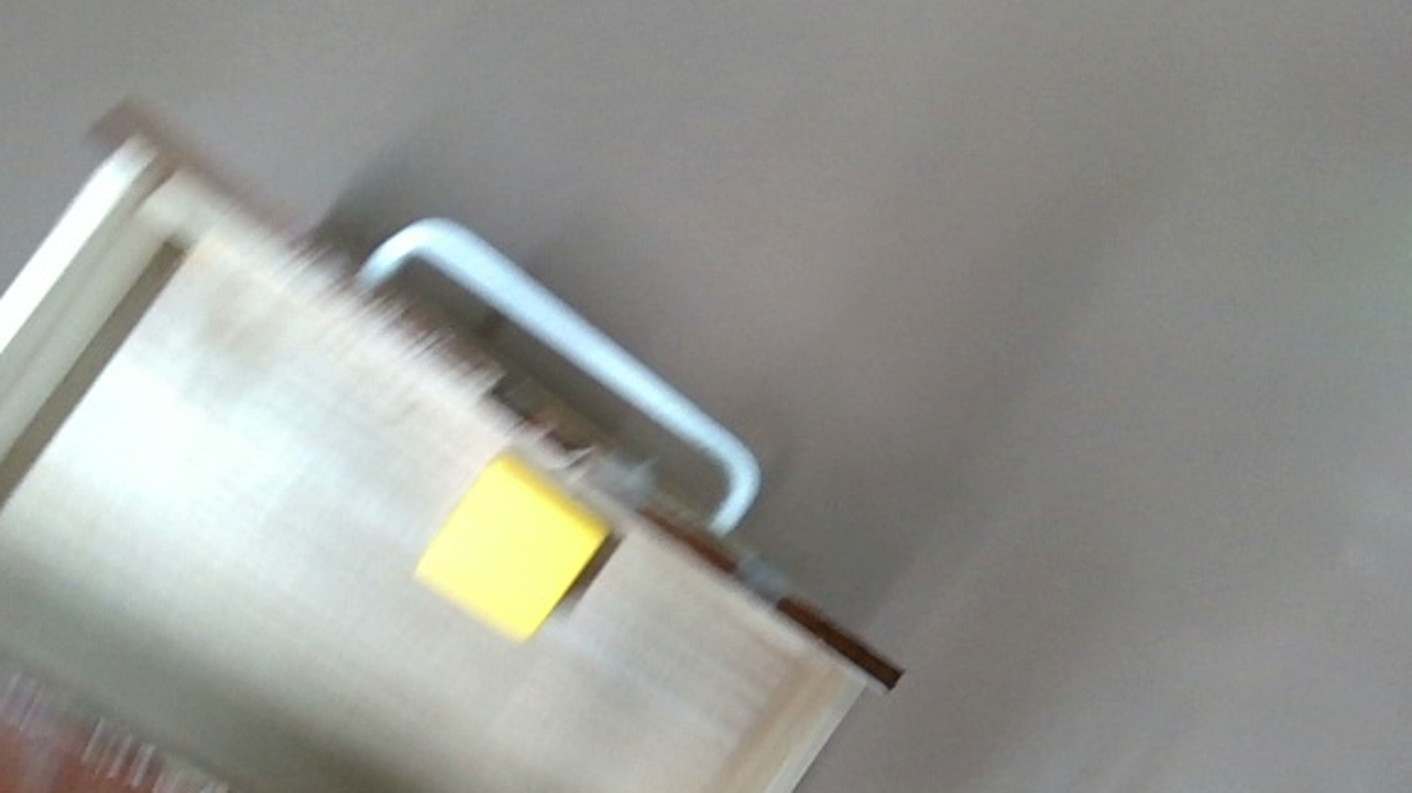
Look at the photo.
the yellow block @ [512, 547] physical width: 4.9 cm
